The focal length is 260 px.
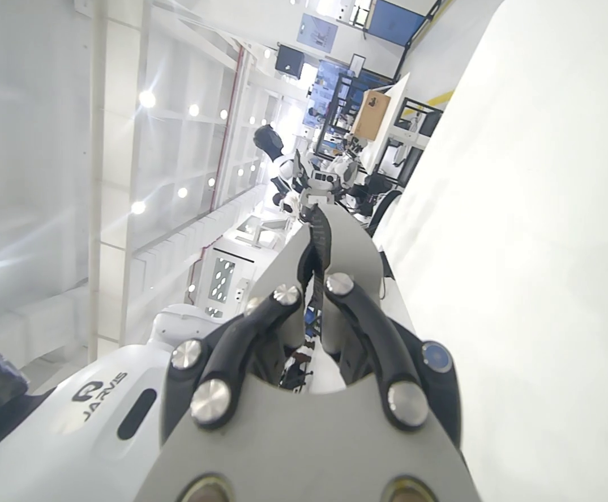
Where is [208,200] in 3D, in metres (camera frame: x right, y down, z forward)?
(-1.999, -1.132, 5.584)

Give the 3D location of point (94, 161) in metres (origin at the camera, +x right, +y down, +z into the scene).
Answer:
(-2.595, -1.154, 3.395)

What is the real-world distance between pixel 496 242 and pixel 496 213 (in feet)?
0.13

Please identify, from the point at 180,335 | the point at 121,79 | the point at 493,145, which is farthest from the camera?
the point at 121,79

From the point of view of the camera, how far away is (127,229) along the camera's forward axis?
3.84 m

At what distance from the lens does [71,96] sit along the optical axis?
3.04m

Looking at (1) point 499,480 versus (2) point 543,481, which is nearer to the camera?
(2) point 543,481

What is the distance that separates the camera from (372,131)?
1704 millimetres

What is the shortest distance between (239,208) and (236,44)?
10.591 ft

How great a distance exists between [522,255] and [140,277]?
5070mm

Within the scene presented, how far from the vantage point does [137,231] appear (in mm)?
4300

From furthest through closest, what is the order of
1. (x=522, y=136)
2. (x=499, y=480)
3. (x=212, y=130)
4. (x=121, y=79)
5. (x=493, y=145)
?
1. (x=212, y=130)
2. (x=121, y=79)
3. (x=493, y=145)
4. (x=522, y=136)
5. (x=499, y=480)

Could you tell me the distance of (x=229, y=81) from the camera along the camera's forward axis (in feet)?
15.29

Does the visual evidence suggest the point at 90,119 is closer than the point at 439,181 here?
No

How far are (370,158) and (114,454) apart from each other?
1.70 m

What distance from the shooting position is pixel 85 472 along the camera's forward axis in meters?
0.37

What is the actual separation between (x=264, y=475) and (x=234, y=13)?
4.78m

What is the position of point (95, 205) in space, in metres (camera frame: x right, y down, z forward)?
(-2.741, -0.643, 3.682)

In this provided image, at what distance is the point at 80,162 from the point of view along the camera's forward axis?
136.62 inches

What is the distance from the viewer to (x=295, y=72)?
390.8 centimetres

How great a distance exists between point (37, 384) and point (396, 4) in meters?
7.69

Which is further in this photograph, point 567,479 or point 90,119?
point 90,119

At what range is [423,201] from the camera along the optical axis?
0.53m
